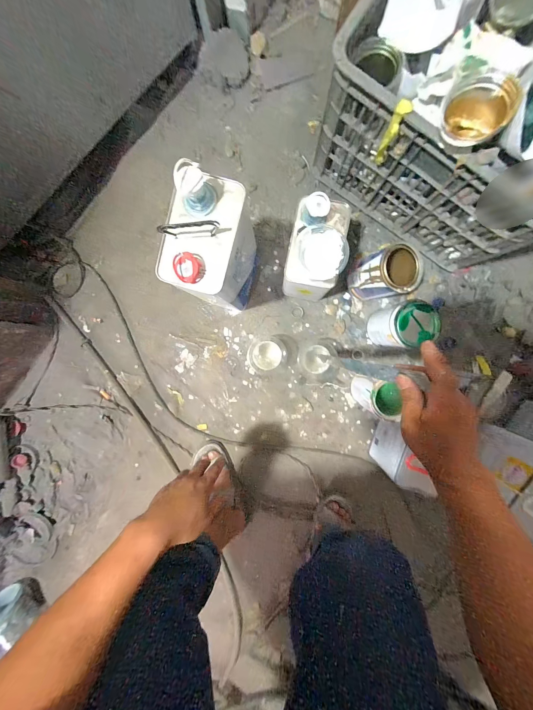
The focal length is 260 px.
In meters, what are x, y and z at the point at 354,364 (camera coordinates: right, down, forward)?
(0.143, 0.015, 0.415)

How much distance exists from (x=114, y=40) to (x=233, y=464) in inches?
40.73

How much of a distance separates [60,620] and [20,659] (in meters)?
0.030

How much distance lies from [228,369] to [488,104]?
68.3 cm

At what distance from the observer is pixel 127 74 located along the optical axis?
61.2 cm

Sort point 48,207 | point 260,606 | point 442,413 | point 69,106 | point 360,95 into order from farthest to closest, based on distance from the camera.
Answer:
1. point 260,606
2. point 48,207
3. point 69,106
4. point 360,95
5. point 442,413

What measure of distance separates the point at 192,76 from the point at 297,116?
0.309m

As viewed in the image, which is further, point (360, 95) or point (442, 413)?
point (360, 95)

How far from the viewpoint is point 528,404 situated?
2.239 ft

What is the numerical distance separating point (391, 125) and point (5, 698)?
2.636 ft

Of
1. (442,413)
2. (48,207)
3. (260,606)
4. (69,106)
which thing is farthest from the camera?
(260,606)

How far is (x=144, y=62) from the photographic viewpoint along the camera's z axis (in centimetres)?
61.9

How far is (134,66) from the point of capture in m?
0.612

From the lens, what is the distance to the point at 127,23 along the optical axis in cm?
56.0

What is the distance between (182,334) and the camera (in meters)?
0.709

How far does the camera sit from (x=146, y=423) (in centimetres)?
73.1

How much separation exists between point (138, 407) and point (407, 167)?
0.840 m

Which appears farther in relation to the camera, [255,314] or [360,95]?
[255,314]

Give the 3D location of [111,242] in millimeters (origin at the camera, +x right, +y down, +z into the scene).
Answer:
(-437, -316, 721)

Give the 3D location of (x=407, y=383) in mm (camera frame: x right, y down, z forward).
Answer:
(162, 33, 293)

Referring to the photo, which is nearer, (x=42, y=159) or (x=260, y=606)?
(x=42, y=159)

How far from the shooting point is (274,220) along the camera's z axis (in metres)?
0.681

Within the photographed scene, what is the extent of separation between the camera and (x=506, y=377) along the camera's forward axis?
1.872 ft
